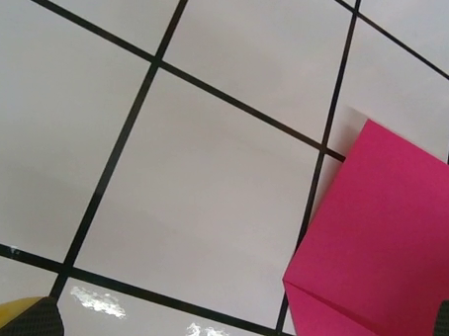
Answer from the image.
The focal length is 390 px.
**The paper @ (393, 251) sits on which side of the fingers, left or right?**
right

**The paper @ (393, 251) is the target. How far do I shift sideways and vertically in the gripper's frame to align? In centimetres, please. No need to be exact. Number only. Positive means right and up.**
[8, -6]

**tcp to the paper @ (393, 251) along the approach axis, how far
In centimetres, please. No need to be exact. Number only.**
11

